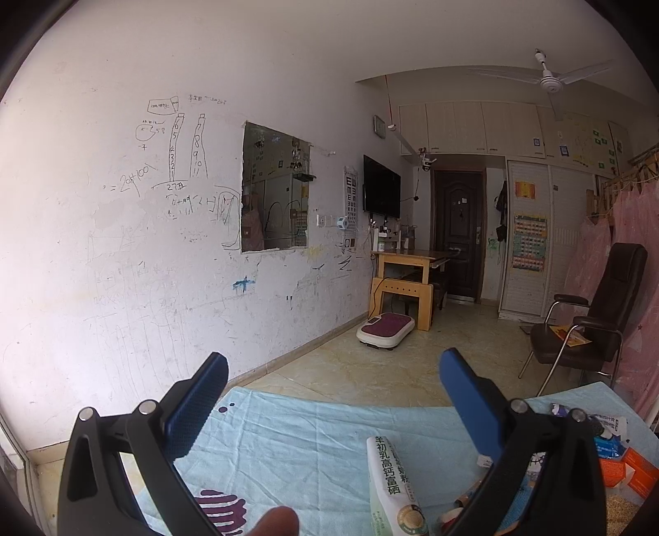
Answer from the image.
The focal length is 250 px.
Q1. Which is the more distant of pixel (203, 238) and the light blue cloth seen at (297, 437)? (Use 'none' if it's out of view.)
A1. pixel (203, 238)

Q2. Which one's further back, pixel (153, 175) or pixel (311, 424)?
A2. pixel (153, 175)

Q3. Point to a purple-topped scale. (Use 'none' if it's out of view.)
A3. (385, 330)

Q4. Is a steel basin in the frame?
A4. No

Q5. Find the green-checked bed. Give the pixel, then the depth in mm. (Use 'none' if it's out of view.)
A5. none

